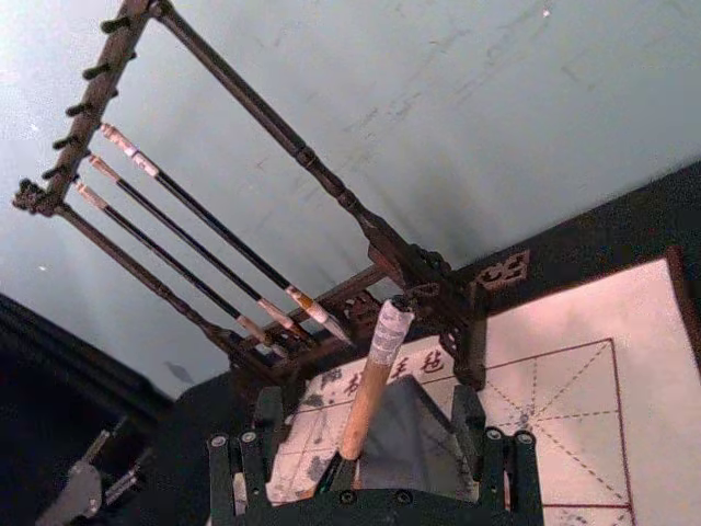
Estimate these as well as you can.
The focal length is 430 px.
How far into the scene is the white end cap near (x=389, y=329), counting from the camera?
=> It's about 19.3cm away.
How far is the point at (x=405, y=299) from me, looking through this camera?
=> The point at (x=405, y=299) sits about 19.2cm away.
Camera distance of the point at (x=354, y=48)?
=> Approximately 33.9cm.
